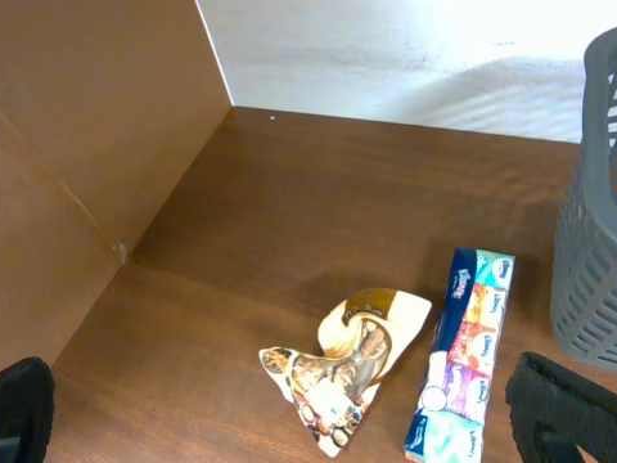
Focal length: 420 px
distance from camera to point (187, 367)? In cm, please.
58 centimeters
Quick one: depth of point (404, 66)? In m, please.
0.71 meters
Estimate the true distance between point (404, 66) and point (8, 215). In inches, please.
25 inches
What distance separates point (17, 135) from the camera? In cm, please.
50 centimeters
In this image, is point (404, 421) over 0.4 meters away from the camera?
yes
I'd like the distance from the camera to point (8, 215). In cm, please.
51 centimeters
